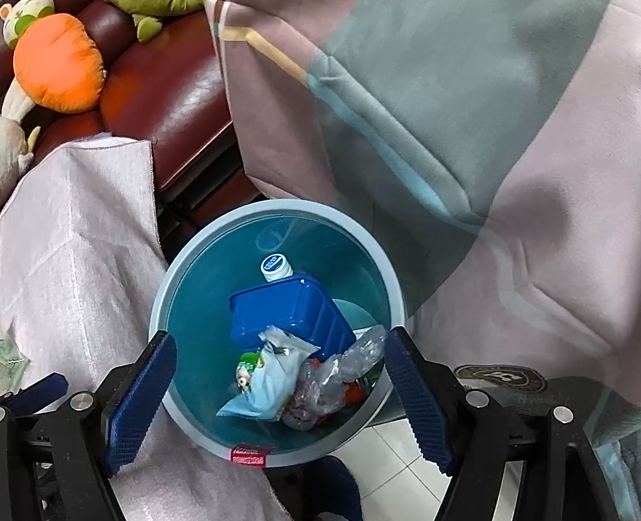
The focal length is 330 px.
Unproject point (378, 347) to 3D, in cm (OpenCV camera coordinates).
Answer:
(5.2, 7.5, 27.8)

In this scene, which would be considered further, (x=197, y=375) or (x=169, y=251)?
(x=169, y=251)

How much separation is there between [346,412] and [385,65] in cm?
28.7

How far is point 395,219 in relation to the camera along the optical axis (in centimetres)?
24.7

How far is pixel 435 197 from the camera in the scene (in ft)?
0.51

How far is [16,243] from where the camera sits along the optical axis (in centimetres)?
32.1

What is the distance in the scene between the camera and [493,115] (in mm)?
114

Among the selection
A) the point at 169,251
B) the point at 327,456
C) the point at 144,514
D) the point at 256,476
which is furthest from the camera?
the point at 169,251

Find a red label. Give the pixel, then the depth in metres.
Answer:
[249,455], 0.217 metres

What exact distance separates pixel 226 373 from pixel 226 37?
1.165 feet

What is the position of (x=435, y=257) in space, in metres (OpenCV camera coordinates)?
(0.080, -0.001, 0.220)

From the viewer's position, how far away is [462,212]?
0.14 m

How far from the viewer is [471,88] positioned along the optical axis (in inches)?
4.70

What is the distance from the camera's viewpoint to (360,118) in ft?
0.59

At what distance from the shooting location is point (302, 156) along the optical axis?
12.97 inches

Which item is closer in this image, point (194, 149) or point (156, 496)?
point (156, 496)

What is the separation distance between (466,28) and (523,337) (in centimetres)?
15.5

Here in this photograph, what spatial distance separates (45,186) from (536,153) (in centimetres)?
53.1
